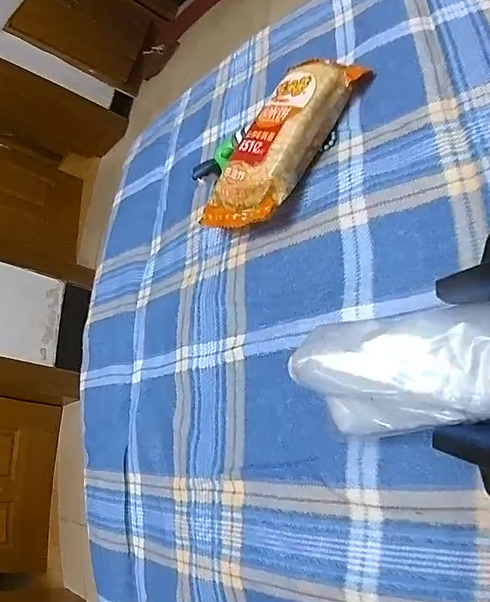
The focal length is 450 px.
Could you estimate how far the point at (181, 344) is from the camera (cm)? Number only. 24
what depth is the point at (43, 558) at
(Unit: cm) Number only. 165
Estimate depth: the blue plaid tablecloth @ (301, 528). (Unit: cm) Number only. 15
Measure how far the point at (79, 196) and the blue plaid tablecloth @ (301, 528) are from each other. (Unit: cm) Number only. 253
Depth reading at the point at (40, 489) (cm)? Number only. 169
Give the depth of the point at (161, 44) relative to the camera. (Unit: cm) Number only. 235
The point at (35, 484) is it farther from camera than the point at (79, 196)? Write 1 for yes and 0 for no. 0
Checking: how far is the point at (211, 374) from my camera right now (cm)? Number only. 22
